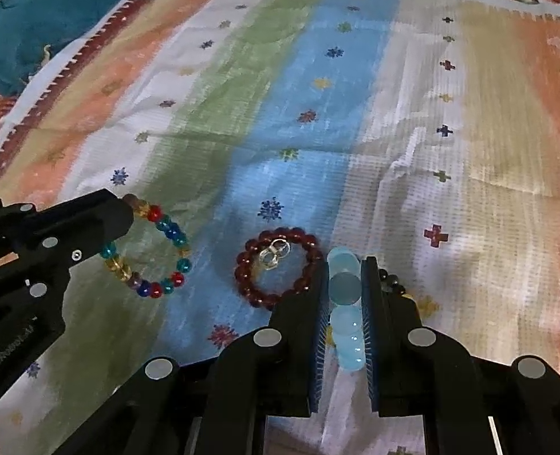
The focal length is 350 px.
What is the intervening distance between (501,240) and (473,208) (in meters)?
0.037

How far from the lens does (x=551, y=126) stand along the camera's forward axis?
282 millimetres

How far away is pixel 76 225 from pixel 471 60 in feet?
1.435

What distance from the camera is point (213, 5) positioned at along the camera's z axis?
0.531 m

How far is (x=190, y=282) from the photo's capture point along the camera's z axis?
291 mm

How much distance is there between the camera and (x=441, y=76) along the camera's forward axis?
0.346 metres

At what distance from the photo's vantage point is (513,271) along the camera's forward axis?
231mm

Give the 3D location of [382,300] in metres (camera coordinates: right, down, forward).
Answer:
(0.028, 0.021, 0.093)

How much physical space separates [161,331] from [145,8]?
0.657m

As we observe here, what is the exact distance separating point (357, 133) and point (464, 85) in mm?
146

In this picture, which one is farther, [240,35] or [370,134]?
[240,35]

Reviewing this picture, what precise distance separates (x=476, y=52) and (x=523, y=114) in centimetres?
12.1

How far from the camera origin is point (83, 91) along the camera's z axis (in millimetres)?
482

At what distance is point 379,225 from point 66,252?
22.8 cm

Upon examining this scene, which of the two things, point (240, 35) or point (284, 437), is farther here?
point (240, 35)

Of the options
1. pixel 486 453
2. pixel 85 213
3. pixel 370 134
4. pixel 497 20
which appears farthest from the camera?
pixel 497 20

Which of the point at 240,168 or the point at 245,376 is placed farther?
the point at 240,168

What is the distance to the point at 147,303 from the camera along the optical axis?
28.5 cm

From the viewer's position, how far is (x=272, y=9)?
1.581ft

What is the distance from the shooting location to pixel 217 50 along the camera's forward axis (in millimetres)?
448

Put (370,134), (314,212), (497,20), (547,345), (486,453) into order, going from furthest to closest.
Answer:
(497,20) → (370,134) → (314,212) → (547,345) → (486,453)

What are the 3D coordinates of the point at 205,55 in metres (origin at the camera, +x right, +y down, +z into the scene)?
(-0.115, -0.236, 0.448)

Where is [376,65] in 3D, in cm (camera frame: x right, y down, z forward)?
(11.0, -19.2, 37.5)
